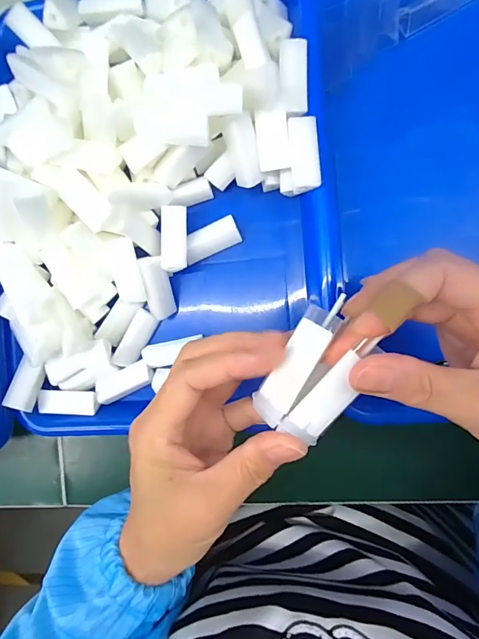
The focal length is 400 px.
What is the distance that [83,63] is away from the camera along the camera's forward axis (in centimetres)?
23.8

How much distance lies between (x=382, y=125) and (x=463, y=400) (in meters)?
0.199

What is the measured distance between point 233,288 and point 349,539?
0.199 meters

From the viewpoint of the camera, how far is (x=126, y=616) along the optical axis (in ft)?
0.724

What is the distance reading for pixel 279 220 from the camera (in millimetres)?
296

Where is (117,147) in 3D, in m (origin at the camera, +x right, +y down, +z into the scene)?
(-0.082, -0.115, 0.260)

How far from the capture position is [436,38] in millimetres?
277

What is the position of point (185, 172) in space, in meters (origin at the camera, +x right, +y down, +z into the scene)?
(-0.039, -0.105, 0.282)

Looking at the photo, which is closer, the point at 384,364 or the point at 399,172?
the point at 384,364

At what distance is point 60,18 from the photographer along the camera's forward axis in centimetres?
26.0

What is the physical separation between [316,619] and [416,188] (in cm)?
27.2

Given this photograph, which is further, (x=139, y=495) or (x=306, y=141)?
(x=306, y=141)

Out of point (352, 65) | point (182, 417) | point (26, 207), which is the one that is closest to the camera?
point (182, 417)

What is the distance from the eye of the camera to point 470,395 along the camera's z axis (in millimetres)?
176

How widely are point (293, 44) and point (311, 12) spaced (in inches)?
1.24

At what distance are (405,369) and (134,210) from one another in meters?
0.208

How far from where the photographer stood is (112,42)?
9.70 inches

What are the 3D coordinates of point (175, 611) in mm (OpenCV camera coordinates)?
(-38, 172, 237)

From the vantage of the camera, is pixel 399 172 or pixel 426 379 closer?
pixel 426 379

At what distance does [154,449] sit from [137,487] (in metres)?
0.028

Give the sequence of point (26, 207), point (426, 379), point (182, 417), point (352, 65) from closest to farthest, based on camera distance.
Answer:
point (426, 379) → point (182, 417) → point (26, 207) → point (352, 65)

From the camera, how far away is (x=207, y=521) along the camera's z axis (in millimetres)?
197

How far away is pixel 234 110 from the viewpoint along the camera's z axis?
0.236 metres
